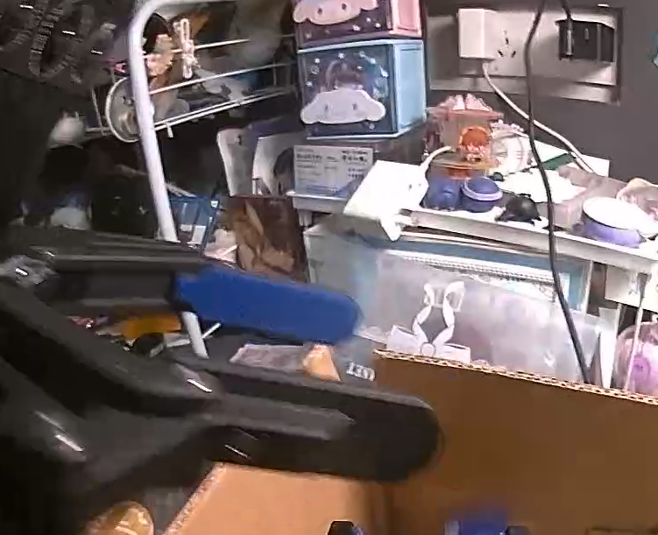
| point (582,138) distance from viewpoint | 0.488 metres |
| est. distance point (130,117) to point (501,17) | 0.361 metres |
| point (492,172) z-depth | 0.456 metres |
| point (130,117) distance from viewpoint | 0.434 metres |
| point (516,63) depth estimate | 0.517 metres |
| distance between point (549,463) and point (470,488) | 0.040 metres |
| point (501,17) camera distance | 0.496 metres |
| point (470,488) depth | 0.208 metres |
